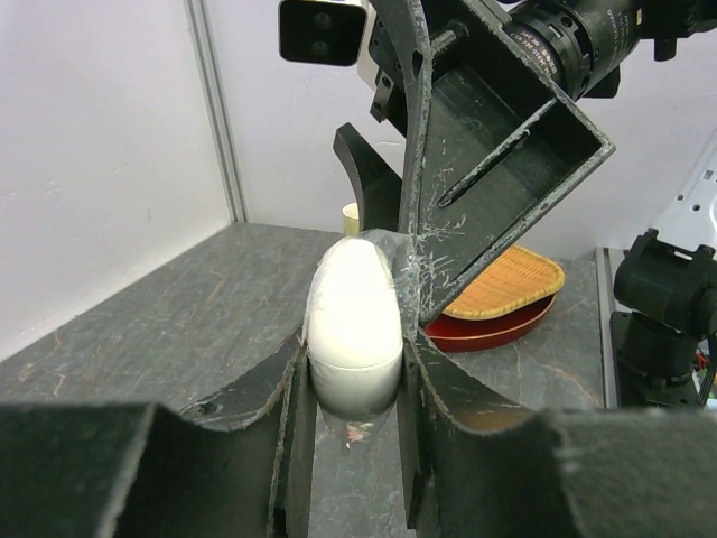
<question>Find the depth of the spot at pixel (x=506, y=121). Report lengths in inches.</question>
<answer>Around 5.8in.</answer>
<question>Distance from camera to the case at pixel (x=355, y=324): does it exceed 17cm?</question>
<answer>No.</answer>
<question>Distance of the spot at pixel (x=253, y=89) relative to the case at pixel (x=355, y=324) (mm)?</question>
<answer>About 844mm, straight-line.</answer>
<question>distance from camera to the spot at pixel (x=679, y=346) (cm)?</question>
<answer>Estimated at 42.2cm.</answer>
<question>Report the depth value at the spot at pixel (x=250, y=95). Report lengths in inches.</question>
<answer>That's 33.4in.</answer>
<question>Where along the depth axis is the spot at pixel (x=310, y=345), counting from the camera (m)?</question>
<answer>Roughly 0.110m from the viewpoint.</answer>
